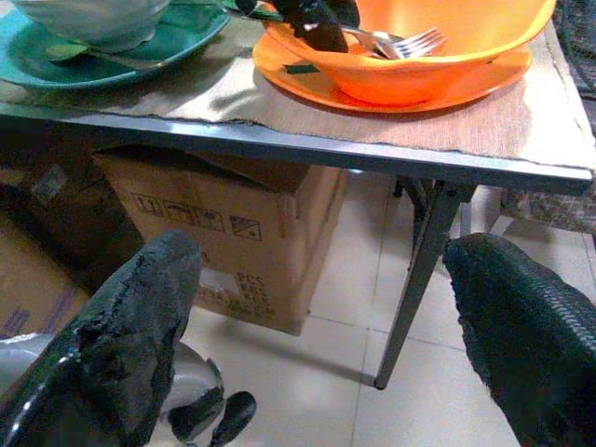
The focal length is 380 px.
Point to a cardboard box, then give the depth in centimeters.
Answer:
[233, 233], 62.1 centimeters

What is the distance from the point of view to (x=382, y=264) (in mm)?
952

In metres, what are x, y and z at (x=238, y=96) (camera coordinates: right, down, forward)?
(-0.043, -0.094, 0.282)

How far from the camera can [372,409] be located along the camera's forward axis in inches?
31.18

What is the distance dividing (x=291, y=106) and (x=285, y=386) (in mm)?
710

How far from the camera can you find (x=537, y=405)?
0.066 m

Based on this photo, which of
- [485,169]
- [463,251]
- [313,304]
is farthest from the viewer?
[313,304]

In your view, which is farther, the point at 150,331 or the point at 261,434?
the point at 261,434

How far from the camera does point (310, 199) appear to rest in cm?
63.0

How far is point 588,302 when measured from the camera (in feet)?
0.215

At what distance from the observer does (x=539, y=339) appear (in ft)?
0.211

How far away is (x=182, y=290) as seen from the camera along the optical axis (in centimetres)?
8.8

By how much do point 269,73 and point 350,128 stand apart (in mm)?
82

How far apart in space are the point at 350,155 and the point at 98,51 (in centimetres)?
24.2

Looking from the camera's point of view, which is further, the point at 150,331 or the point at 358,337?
the point at 358,337

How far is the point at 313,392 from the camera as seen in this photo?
816 millimetres

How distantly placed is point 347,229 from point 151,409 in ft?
3.153

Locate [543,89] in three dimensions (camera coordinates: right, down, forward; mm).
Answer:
(175, -94, 264)
